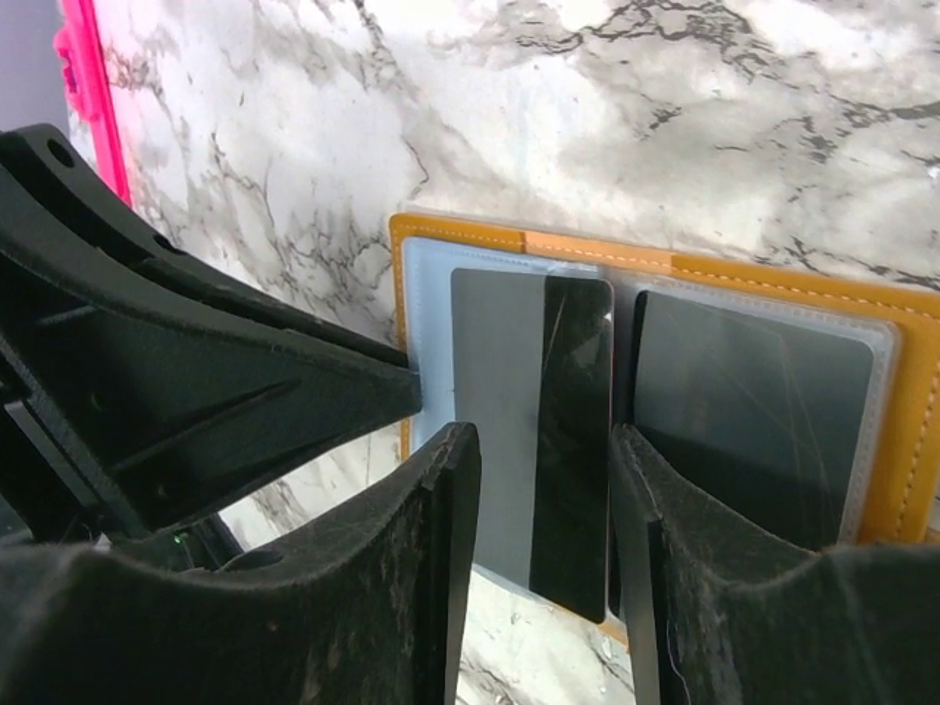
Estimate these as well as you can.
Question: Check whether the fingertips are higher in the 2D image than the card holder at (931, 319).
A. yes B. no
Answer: B.

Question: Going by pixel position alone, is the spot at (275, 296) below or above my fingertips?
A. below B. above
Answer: B.

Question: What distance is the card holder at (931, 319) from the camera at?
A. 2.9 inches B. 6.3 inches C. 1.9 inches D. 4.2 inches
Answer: D.

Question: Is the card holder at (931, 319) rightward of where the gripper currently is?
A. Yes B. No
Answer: A.

